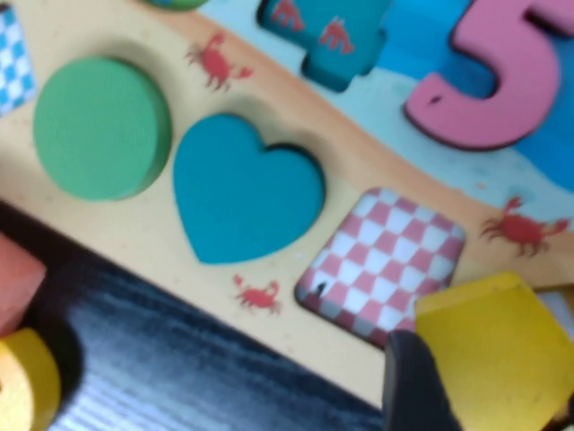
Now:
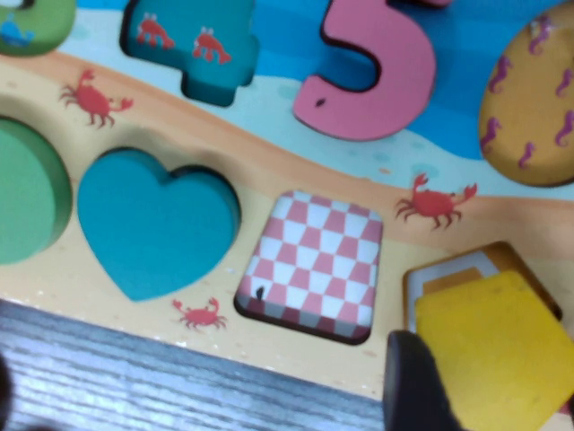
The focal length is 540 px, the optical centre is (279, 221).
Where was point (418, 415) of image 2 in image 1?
on the gripper
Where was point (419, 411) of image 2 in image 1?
on the gripper
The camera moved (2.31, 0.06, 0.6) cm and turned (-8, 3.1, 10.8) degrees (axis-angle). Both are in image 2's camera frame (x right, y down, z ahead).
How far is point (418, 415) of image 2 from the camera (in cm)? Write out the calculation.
Match in image 1: it moves with the camera, so can't triangulate
Depth by eye ≈ 8.0 cm
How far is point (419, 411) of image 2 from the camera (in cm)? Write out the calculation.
Match in image 1: it moves with the camera, so can't triangulate
Depth by eye ≈ 8.1 cm
